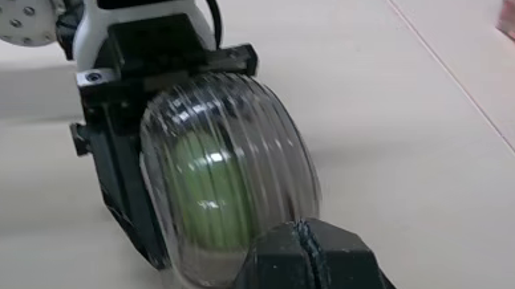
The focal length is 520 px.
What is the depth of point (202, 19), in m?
0.22
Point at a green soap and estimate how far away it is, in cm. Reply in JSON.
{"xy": [207, 180], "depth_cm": 13.3}
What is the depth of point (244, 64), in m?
0.21
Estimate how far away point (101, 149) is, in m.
0.20
